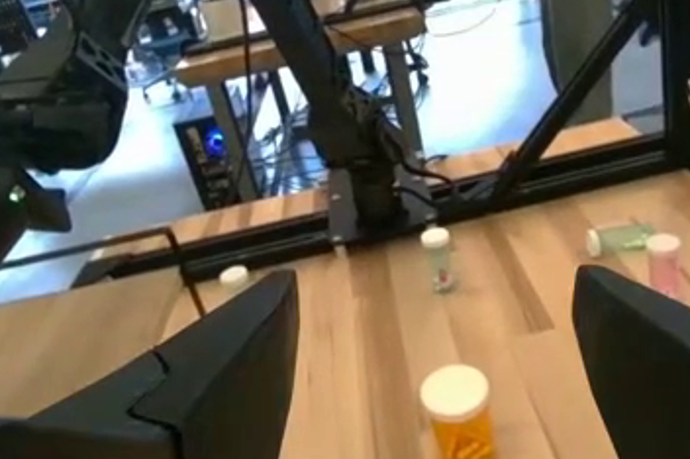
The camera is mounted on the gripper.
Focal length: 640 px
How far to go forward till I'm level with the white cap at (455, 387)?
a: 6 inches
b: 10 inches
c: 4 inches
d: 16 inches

b

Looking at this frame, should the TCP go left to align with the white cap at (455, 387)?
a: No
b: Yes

a

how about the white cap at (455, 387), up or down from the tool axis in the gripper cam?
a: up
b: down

b

